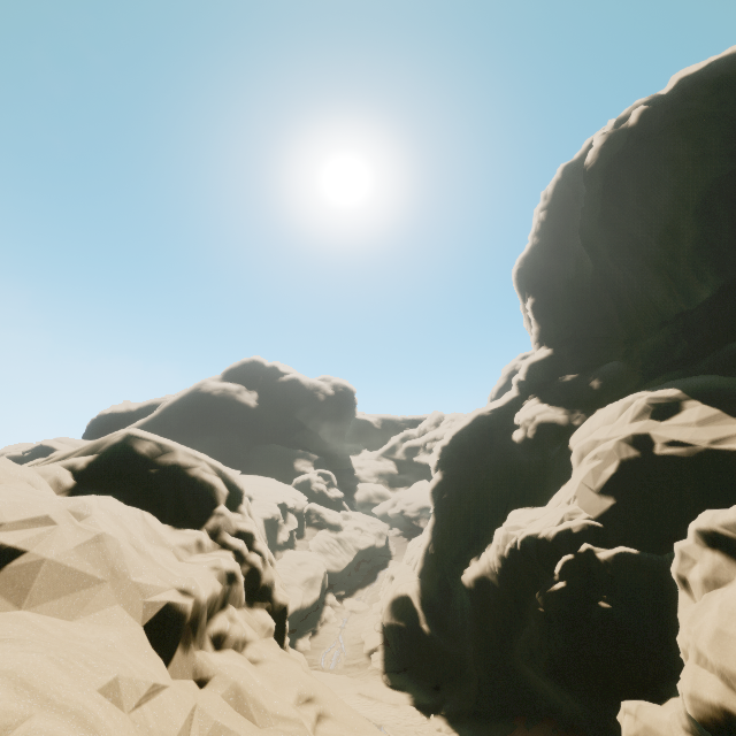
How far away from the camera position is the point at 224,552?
316 inches

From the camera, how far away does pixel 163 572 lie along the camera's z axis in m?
5.66

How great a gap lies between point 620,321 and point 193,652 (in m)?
34.7

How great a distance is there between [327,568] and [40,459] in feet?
124

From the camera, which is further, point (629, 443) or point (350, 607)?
point (350, 607)

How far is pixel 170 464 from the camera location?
8516mm

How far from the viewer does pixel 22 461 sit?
67.2m

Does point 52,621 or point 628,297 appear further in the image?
point 628,297

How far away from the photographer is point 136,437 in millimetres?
8414

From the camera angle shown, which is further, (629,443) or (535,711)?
(535,711)

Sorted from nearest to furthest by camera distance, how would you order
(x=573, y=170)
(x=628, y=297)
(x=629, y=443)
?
(x=629, y=443) < (x=628, y=297) < (x=573, y=170)

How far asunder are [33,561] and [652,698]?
19.7 m

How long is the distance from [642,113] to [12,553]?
129 ft

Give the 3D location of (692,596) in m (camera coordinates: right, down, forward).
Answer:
(8.12, 5.71, 9.20)

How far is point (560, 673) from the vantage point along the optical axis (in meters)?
16.0

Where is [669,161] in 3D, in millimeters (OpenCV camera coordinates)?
(21277, -14549, 25938)

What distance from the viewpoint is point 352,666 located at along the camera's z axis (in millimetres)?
28453

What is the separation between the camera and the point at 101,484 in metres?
7.54

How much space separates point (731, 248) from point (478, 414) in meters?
20.7

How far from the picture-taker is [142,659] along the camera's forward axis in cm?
419

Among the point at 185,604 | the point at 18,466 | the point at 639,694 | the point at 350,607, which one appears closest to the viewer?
the point at 185,604

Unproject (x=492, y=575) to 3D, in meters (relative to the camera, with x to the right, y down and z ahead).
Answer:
(7.33, 12.20, 21.62)

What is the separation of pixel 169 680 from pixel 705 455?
19967 mm
